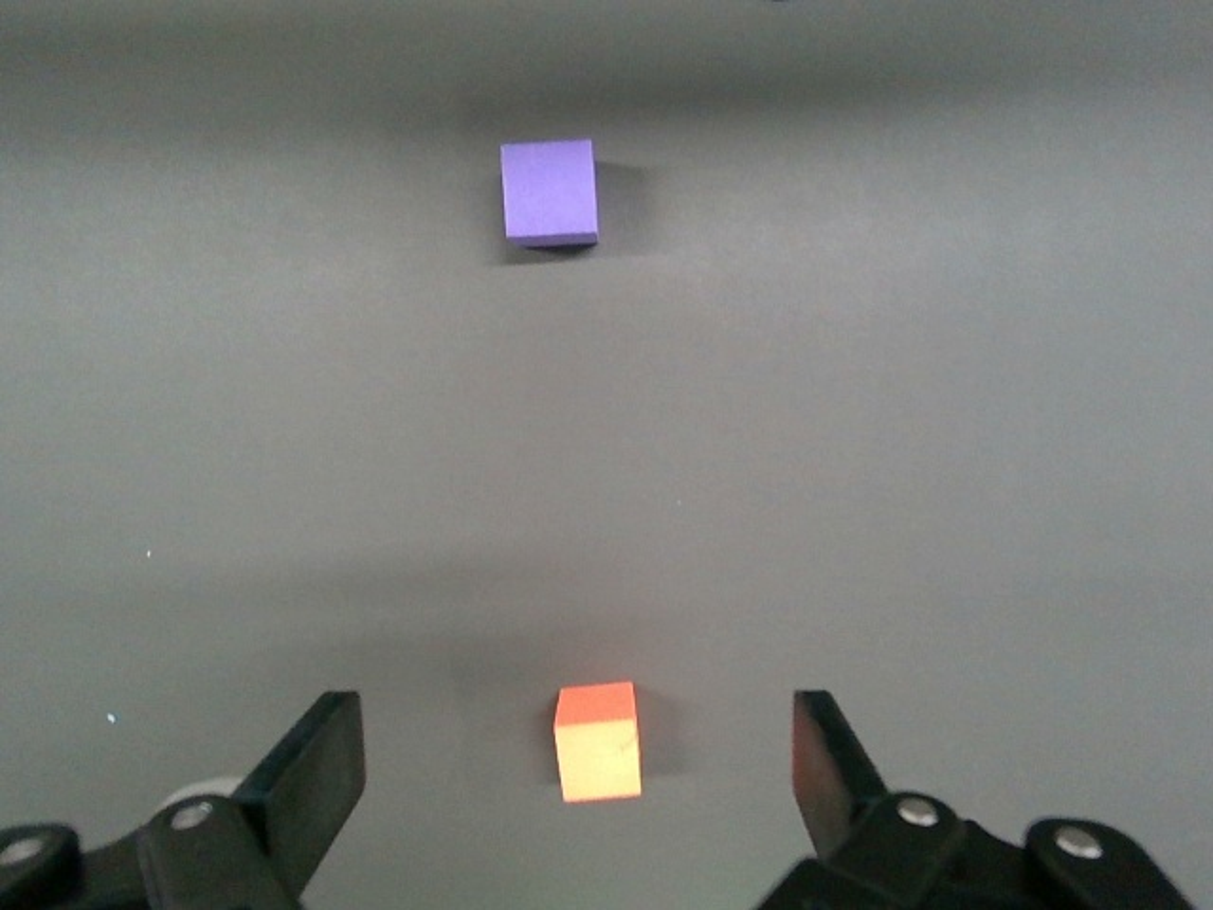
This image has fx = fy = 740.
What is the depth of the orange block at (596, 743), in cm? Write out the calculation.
Real span ≈ 8.3 cm
Edges: (592, 687), (601, 798)
Span in pixels = √((601 − 592)² + (798 − 687)²) = 111 px
Depth = focal length × real span / span in pixels = 740 × 8.3 / 111 = 55.3 cm
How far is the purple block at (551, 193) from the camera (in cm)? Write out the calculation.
Real span ≈ 6.1 cm
Edges: (503, 197), (594, 191)
Span in pixels = √((594 − 503)² + (197 − 191)²) = 91 px
Depth = focal length × real span / span in pixels = 740 × 6.1 / 91 = 49.6 cm
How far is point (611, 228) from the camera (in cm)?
54.8
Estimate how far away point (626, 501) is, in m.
0.580
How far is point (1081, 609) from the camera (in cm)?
59.2
